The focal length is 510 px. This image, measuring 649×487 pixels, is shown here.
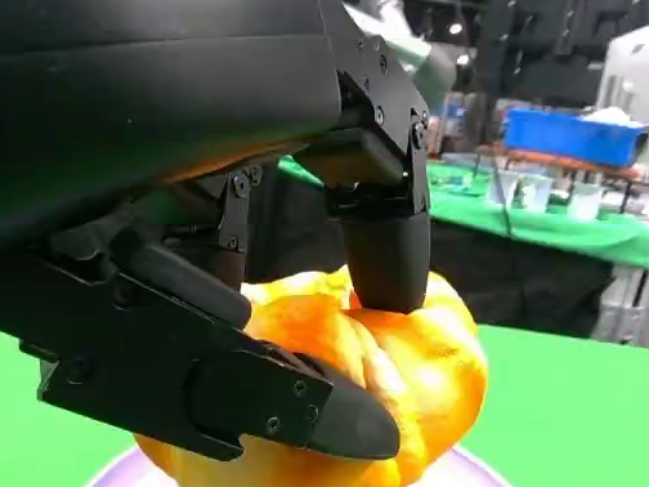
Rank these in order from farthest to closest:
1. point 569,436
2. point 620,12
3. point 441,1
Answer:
point 441,1
point 620,12
point 569,436

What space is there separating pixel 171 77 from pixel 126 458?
0.669ft

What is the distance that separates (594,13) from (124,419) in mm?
2896

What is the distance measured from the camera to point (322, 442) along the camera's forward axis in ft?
0.34

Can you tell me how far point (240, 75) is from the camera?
7.2 centimetres

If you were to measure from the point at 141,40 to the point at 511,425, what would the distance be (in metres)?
0.34

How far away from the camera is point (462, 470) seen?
9.48 inches

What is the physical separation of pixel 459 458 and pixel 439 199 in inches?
27.16

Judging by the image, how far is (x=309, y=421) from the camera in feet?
0.33

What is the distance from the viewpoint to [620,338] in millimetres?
949

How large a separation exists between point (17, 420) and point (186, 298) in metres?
0.26

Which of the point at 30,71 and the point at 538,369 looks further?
the point at 538,369

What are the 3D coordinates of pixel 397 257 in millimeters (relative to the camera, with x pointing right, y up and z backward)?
(21, -4, -142)

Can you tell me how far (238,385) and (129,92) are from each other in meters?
0.06

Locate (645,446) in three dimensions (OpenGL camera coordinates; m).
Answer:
(0.214, -0.136, -0.319)

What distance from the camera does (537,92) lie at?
253.9cm

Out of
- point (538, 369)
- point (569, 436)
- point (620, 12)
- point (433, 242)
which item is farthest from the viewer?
point (620, 12)

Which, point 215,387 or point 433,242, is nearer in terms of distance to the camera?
point 215,387

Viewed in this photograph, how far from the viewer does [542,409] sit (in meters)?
0.36

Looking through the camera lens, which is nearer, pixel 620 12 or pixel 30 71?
pixel 30 71

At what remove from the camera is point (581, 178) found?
99.4 centimetres

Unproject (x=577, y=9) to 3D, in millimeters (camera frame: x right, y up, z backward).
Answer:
(1226, 1138, -2430)

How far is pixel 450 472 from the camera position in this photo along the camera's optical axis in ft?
0.80
